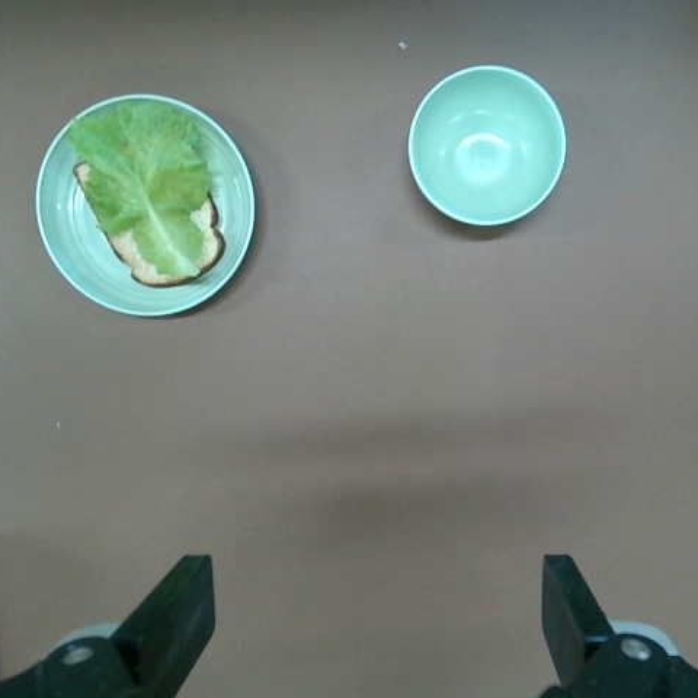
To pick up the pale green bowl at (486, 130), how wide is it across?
It's about 135mm across.
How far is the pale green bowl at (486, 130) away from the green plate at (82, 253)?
Approximately 395mm.
